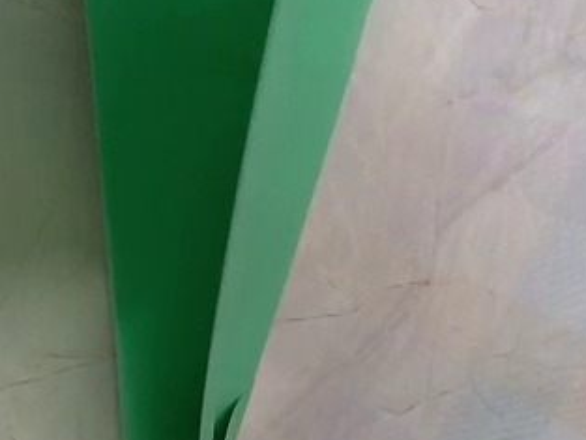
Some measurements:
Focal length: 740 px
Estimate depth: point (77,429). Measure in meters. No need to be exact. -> 0.14 m
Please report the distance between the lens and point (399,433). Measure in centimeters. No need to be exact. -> 26 cm
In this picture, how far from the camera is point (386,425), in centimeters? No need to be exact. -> 25 cm
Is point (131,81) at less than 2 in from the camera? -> nope
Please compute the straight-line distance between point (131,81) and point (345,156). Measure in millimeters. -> 68 mm
